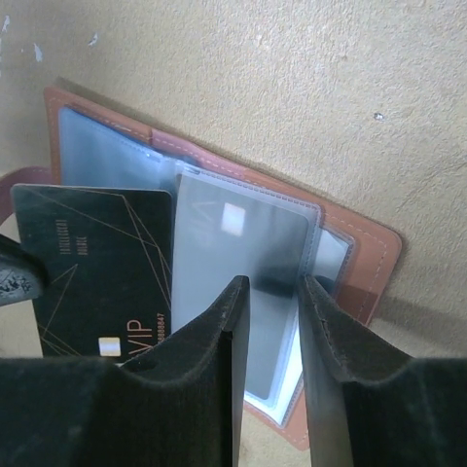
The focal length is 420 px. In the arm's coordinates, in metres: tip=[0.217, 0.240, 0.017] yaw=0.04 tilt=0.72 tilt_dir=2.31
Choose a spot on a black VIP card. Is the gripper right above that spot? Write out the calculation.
Black VIP card: at (96, 231)
Where the gripper would land: (280, 278)
Offset right in the picture ≈ -0.065 m
Offset up in the picture ≈ 0.015 m
Picture right, in the arm's axes = (cos(yaw), sin(yaw)) = (cos(0.04), sin(0.04)) = (0.999, 0.040)
Picture up, in the arm's axes = (-sin(yaw), cos(yaw)) = (-0.040, 0.999)
Move = offset right × picture right + offset up × picture up = -0.065 × (0.999, 0.040) + 0.015 × (-0.040, 0.999) = (-0.066, 0.012) m
Target = tip + move = (0.217, 0.240) + (-0.066, 0.012) = (0.151, 0.252) m
Length of the move = √((-0.066)² + 0.012²) = 0.067 m
Lined up (within 0.02 m)? 0.067 ≥ 0.02, so no
